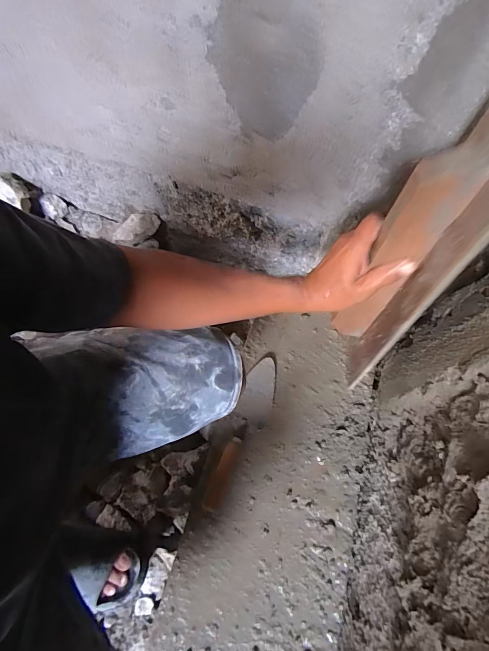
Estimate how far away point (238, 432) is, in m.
0.663
